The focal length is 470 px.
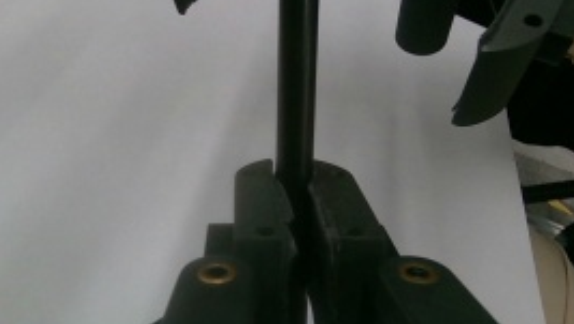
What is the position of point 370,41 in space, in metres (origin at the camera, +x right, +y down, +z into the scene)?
(0.068, -0.099, 0.394)

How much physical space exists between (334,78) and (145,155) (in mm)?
162

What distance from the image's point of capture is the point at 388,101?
0.34 m

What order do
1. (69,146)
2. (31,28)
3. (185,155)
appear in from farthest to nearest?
1. (31,28)
2. (185,155)
3. (69,146)

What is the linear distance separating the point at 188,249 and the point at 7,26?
174 millimetres

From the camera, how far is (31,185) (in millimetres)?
193

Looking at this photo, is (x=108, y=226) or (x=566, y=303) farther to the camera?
(x=566, y=303)

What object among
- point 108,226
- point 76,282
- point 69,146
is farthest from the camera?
point 69,146

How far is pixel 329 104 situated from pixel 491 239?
0.13 metres

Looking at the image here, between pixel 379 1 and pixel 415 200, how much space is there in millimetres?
250

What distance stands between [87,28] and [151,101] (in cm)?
7.2

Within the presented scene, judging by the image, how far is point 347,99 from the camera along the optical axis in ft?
1.07

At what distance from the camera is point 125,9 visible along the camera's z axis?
12.07 inches

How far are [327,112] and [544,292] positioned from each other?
21.9 centimetres

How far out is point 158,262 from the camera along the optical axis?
192 millimetres

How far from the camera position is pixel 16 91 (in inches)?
8.86

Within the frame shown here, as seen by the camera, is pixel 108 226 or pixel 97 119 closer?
pixel 108 226

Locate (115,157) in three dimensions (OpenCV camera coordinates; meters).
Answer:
(-0.084, -0.002, 0.220)

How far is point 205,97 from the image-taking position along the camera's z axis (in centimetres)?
27.5

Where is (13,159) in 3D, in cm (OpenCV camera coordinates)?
(-12.3, -0.1, 19.9)

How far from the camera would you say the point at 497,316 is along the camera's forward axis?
0.24 meters

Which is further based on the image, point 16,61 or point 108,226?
point 16,61

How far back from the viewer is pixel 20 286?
0.16m
